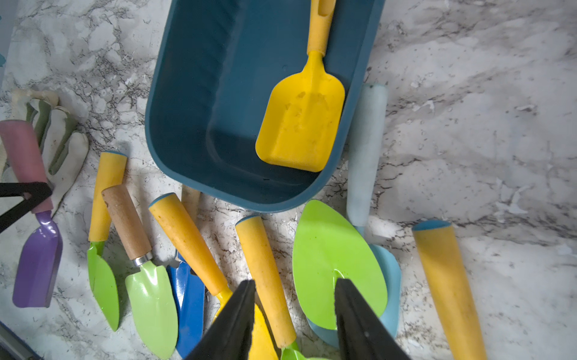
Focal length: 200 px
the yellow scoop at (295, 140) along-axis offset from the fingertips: 114 millimeters.
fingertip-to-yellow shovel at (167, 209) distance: 146 millimeters.
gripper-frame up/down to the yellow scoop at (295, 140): 35 millimeters up.
